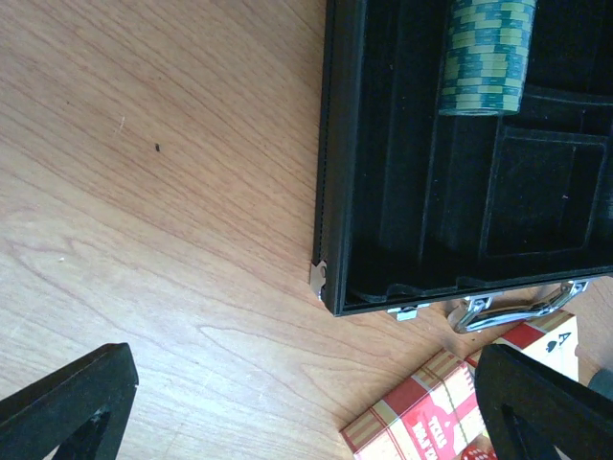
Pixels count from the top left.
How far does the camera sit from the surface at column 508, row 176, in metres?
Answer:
0.233
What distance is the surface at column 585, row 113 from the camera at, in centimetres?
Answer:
24.4
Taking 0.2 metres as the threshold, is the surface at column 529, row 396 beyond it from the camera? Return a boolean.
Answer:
False
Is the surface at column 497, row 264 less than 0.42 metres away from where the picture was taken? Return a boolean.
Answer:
True
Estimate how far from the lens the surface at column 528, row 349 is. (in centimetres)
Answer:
26.1
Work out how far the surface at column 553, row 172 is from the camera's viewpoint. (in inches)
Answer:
9.8
